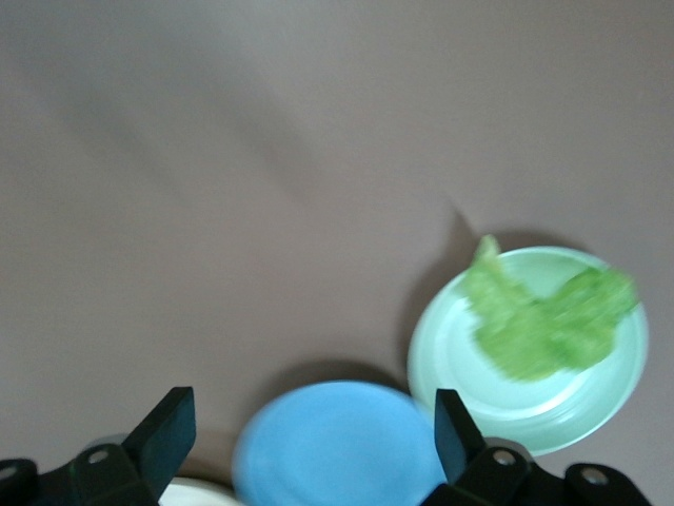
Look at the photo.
Prompt: Which is further off, the lettuce at (538, 322) or the spot at (273, 490)? Return JSON.
Response: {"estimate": "spot at (273, 490)"}

Prompt: Which lies at a shorter distance from the camera: the spot at (145, 80) or the spot at (651, 469)? Return JSON.
Response: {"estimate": "spot at (145, 80)"}

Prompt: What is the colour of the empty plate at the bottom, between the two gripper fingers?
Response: Blue.

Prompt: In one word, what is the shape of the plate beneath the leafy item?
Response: Round

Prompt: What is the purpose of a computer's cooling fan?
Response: It moves air to carry heat away from the components and prevent overheating.

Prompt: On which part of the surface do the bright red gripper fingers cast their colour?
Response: The gripper fingers are black, not red.

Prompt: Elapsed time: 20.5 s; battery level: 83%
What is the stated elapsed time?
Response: 20.5 s

Prompt: How far away does the spot at (597, 396) sit from the point where this was shot? Answer in cm. Return JSON.
Response: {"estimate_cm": 36.9}

